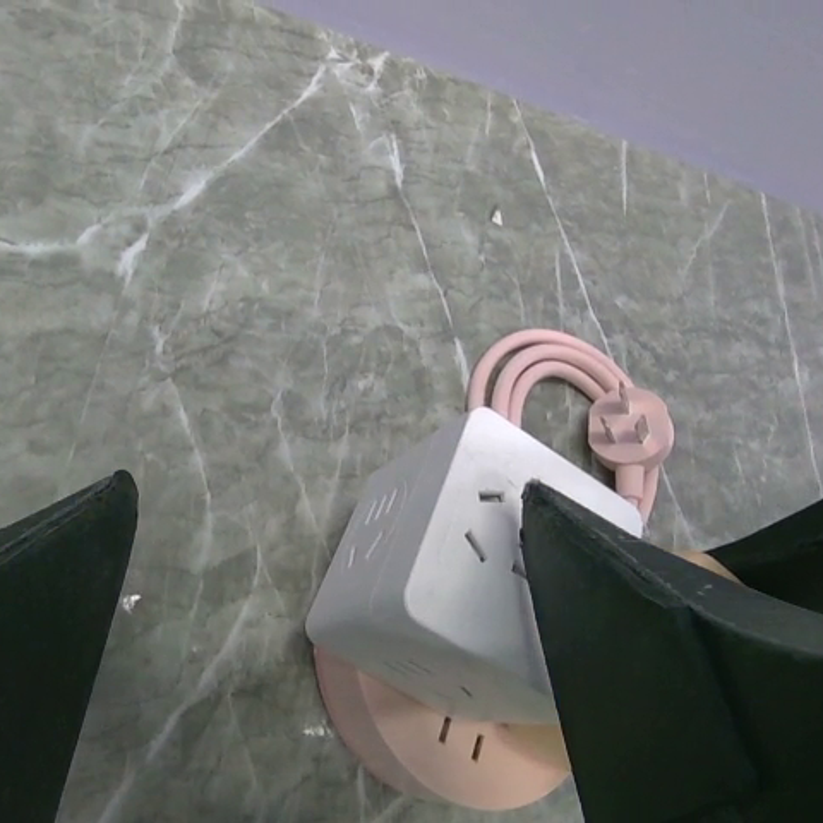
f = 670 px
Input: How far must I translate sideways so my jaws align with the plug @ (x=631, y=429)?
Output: 127 mm to the right to line up with the plug @ (x=631, y=429).
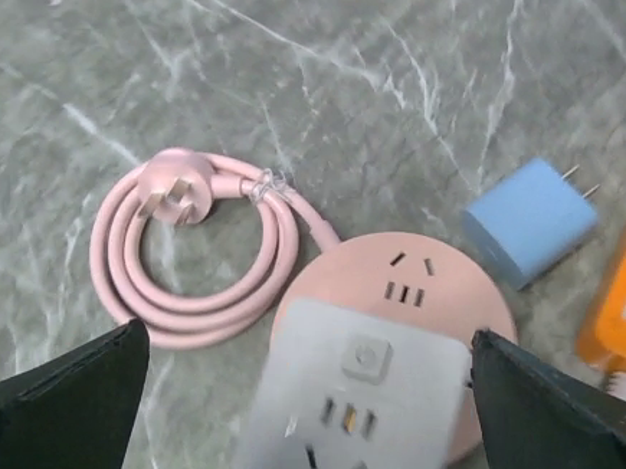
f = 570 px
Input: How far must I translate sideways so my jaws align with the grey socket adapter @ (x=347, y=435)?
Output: 11 mm to the right to line up with the grey socket adapter @ (x=347, y=435).
